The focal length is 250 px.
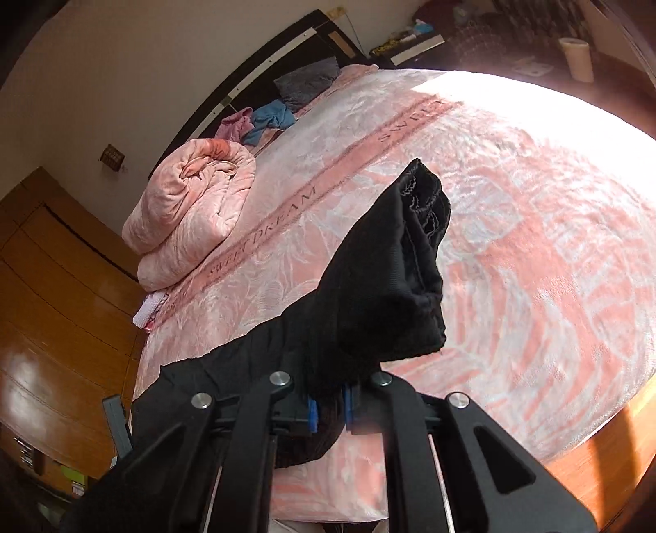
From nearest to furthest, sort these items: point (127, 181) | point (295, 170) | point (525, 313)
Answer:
point (525, 313) → point (295, 170) → point (127, 181)

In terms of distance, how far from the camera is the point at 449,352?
0.190 meters

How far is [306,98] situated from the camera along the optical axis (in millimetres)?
1240

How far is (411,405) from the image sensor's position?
6.6 centimetres

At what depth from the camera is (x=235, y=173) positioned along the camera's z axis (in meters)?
0.962

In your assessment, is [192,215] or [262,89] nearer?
[192,215]

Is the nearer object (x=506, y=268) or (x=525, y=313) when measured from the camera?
(x=525, y=313)

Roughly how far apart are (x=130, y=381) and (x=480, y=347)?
91.51 inches

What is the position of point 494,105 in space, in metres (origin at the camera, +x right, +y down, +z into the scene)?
(0.313, -0.312, 0.322)

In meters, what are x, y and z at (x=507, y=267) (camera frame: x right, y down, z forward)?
(0.166, -0.002, 0.193)

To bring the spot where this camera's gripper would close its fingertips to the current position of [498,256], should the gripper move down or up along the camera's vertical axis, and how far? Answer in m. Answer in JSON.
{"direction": "up", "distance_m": 0.050}

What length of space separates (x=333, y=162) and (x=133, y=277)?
240.6cm

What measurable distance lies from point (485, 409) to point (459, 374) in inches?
1.52

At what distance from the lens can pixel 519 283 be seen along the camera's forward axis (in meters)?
0.177

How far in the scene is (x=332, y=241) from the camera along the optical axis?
39.2cm

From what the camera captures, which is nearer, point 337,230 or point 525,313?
point 525,313

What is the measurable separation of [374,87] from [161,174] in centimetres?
84.5

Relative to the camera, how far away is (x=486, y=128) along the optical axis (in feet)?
1.001

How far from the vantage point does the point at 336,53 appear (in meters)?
1.262

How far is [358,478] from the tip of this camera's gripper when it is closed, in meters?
0.153

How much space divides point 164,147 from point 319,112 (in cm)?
145.6

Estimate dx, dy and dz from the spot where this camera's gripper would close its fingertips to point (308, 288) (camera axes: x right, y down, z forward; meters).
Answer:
(-0.031, -0.010, 0.239)

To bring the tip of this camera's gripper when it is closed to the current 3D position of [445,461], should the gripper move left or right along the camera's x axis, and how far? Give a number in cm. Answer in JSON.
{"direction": "right", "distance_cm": 3.4}

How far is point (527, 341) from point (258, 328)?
0.323m

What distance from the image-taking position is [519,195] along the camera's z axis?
0.217m

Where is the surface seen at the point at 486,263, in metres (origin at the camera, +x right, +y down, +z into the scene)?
(0.153, -0.006, 0.211)

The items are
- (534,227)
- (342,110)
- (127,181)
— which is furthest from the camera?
(127,181)
